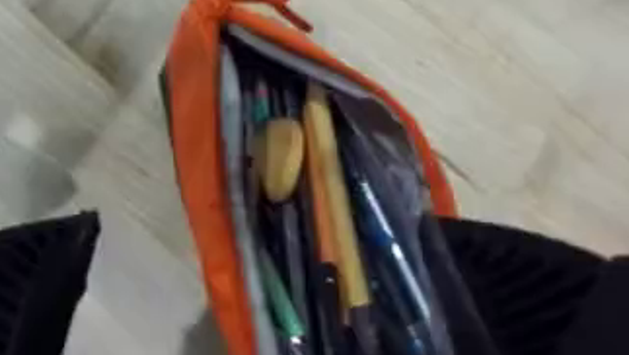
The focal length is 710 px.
Please report the distance between the lens and pixel x=591, y=235. -> 379 mm, roughly.
Find the pencil pouch. Give the pixel, then the depth in millimeters. -> x=302, y=235, 357 mm
